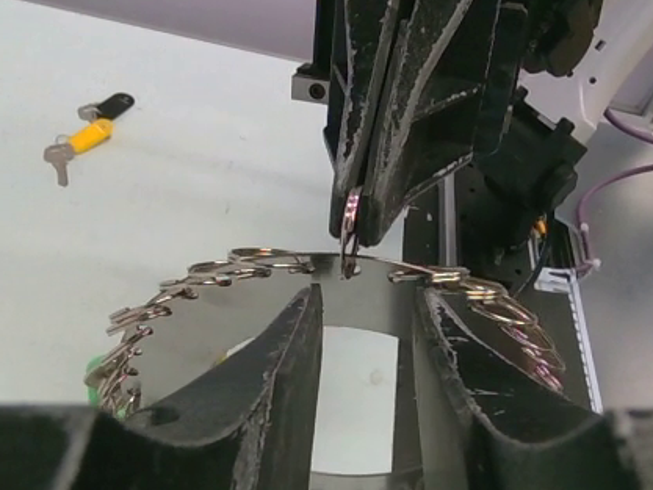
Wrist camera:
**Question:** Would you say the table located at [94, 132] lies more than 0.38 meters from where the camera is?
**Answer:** yes

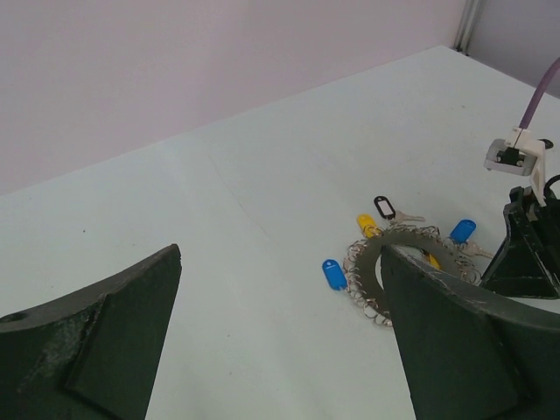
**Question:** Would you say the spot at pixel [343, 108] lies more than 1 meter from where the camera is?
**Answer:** no

